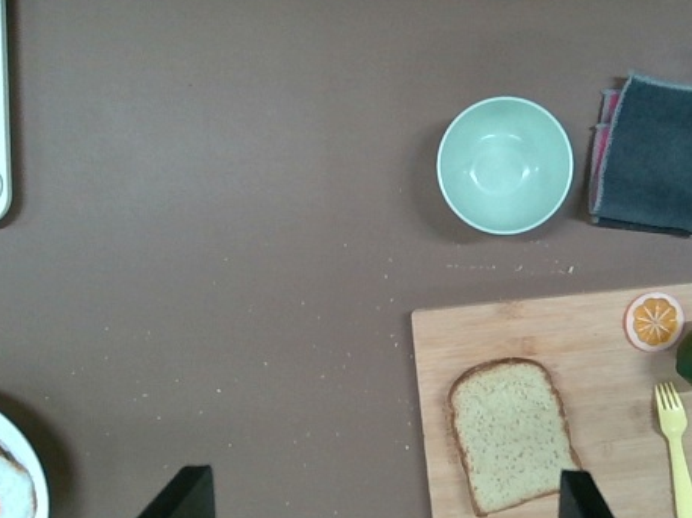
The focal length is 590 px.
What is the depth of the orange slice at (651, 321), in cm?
57.0
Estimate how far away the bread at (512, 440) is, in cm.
58.2
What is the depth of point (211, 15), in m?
0.555
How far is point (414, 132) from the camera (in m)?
0.565
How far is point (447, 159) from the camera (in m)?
0.533
